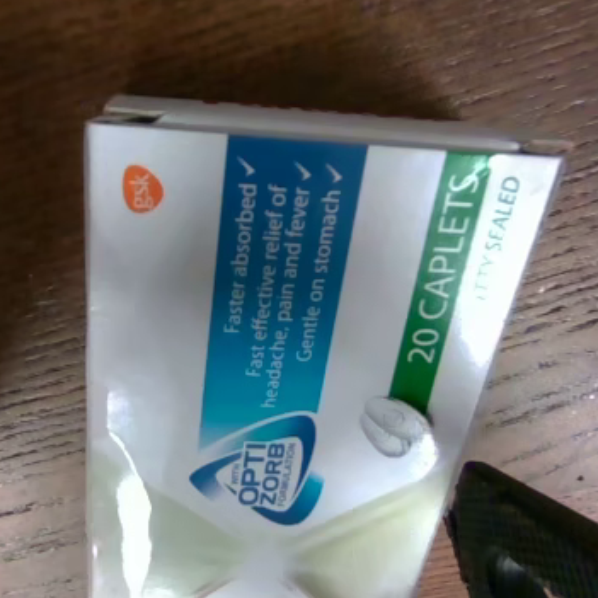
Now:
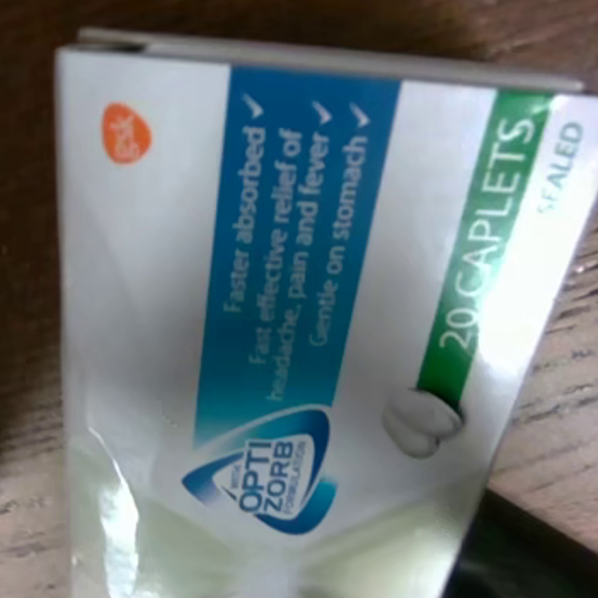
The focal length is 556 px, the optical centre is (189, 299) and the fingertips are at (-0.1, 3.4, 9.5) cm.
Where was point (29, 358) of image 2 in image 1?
[50, 369]
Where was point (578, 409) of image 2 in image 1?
[545, 414]
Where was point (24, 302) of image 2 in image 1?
[47, 320]
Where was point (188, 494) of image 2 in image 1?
[194, 489]
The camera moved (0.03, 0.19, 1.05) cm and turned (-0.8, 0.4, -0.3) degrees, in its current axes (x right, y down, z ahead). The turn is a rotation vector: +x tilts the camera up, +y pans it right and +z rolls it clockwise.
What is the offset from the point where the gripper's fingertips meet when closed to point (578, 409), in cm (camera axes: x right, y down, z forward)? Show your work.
In image 1: (545, 414)
Lens distortion: small
With the camera's turn undone = (545, 414) rotated by (0.8, -0.4, 0.3) degrees = (538, 407)
Disparity in x = 538 - 578 = -40 px
Pixels from centre = 538 - 189 = 349 px
Depth = (focal length · move right - pixels from centre · move ahead) / disparity = (556 · 0.03 - 349 · 1.05) / (-40) = (16.68 - 366.45) / (-40) = -349.77 / (-40) = 8.7 cm
Right of the camera = (x - centre x) · depth / focal length = (578 - 189) · 8.7 / 556 = 6.1 cm
Down from the camera = (y - centre y) · depth / focal length = (409 - 299) · 8.7 / 556 = 1.7 cm
Offset = (right, down, depth) - fingertips = (6.1, 1.7, 8.7) - (-0.1, 3.4, 9.5) = (6.2, -1.7, -0.8) cm
Between the fingers? no
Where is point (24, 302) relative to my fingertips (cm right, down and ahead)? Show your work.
In image 1: (47, 320)
Lens distortion: small
With the camera's turn undone = (47, 320) rotated by (0.8, -0.4, 0.3) degrees = (43, 312)
Disparity in x = 43 - 24 = 19 px
Pixels from centre = 43 - 189 = -146 px
Depth = (focal length · move right - pixels from centre · move ahead) / disparity = (556 · 0.03 - (-146) · 1.05) / 19 = (16.68 - (-153.3)) / 19 = 169.98 / 19 = 8.9 cm
Right of the camera = (x - centre x) · depth / focal length = (24 - 189) · 8.9 / 556 = -2.6 cm
Down from the camera = (y - centre y) · depth / focal length = (302 - 299) · 8.9 / 556 = 0.0 cm
Offset = (right, down, depth) - fingertips = (-2.6, 0.0, 8.9) - (-0.1, 3.4, 9.5) = (-2.5, -3.4, -0.6) cm
Between the fingers? no
